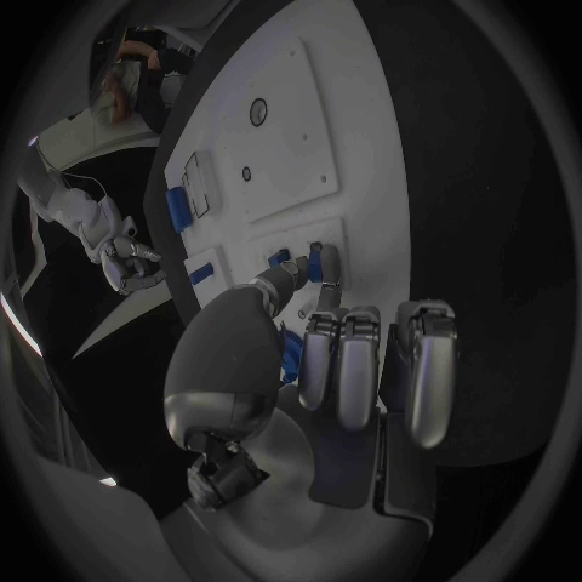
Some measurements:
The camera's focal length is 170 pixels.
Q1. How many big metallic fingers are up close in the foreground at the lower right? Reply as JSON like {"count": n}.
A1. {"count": 3}

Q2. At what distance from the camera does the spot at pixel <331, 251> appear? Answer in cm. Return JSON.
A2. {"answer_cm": 13}

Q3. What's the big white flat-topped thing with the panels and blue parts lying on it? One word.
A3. Table

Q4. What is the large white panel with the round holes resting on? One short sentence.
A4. It's resting on the white tabletop.

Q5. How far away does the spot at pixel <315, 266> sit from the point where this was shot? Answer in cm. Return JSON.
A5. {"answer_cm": 13}

